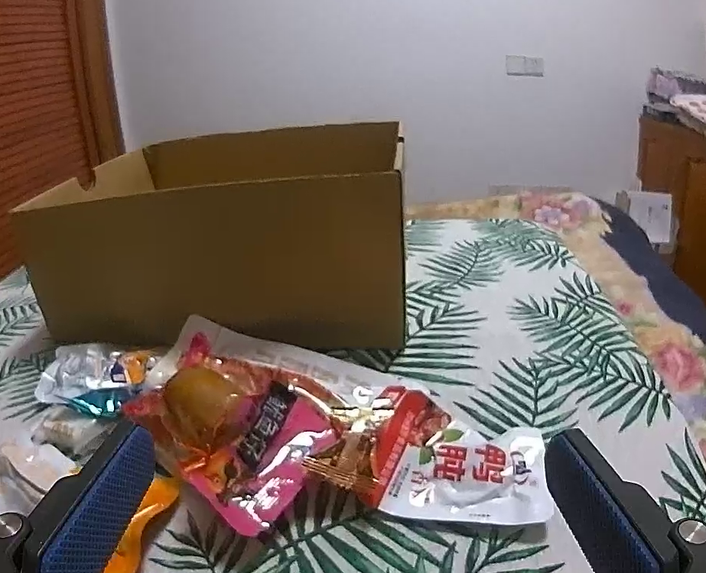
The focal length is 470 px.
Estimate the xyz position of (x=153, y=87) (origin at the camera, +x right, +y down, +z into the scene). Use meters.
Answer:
(-0.985, -0.989, 2.034)

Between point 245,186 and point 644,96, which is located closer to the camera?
point 245,186

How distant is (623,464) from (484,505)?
8.2cm

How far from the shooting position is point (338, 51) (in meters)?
1.898

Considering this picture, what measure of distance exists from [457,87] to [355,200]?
1.905 metres

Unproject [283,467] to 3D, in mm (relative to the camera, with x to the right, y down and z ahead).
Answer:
(-32, 84, 206)

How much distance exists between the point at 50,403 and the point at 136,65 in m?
2.256

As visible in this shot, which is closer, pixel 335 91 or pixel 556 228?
pixel 556 228

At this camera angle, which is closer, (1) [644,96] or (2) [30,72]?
(2) [30,72]

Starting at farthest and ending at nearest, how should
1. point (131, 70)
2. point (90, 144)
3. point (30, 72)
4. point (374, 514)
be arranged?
1. point (131, 70)
2. point (90, 144)
3. point (30, 72)
4. point (374, 514)

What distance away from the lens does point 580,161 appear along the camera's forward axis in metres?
1.996

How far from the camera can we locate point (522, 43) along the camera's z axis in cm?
178.6

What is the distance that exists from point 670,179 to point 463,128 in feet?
3.159

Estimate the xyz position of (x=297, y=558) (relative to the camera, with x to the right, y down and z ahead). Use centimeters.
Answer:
(-2.4, 12.0, 18.2)

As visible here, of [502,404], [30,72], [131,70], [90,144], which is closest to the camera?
[502,404]

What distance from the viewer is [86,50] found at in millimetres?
1077

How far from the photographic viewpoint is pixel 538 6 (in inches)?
66.61

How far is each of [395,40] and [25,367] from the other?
196.5cm

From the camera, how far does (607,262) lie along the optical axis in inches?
39.49

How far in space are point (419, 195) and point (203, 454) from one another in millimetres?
2080

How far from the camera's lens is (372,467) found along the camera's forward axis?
204 millimetres

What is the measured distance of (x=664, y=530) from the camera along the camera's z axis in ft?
0.203

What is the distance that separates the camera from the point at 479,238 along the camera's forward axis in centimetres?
48.9
